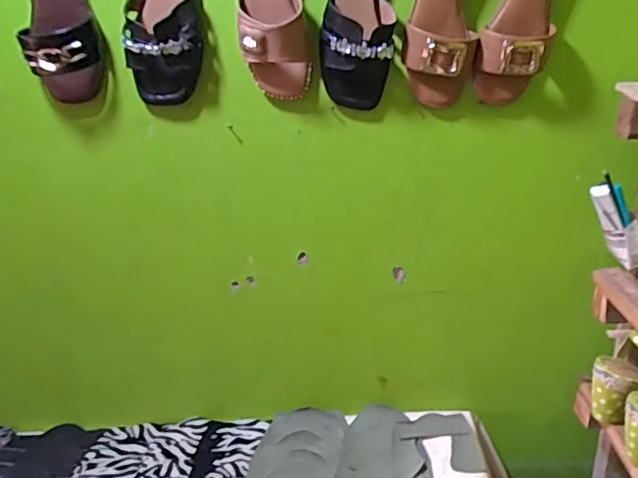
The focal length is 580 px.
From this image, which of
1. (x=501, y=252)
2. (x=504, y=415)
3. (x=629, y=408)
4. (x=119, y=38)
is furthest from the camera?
(x=504, y=415)

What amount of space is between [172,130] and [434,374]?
23.14 inches

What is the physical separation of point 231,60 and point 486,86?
353 millimetres

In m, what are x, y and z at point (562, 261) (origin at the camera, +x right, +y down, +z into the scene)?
(0.393, 0.036, 0.900)

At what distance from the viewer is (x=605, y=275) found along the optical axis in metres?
0.804

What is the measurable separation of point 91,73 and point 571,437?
3.221 ft

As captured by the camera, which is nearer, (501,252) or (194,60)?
(194,60)

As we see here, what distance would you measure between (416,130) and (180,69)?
1.100 feet

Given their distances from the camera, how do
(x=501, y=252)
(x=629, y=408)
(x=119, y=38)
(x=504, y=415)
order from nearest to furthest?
(x=629, y=408)
(x=119, y=38)
(x=501, y=252)
(x=504, y=415)

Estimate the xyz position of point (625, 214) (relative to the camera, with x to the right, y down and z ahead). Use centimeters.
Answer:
(44.3, -3.5, 79.5)

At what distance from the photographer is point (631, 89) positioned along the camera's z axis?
0.719 metres

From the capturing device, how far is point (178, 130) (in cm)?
87.6

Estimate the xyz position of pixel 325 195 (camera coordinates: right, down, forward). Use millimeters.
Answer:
(13, -65, 871)

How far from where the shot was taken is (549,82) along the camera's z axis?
792 mm

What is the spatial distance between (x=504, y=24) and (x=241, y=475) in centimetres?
77.3

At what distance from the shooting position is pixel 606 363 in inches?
30.26

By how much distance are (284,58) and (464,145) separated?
0.946ft

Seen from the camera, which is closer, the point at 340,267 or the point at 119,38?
the point at 119,38

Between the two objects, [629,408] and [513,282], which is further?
[513,282]

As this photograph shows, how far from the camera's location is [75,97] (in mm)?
875

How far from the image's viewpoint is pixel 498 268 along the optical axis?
0.918m

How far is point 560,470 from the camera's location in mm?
1026

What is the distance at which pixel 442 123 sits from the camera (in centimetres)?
81.9
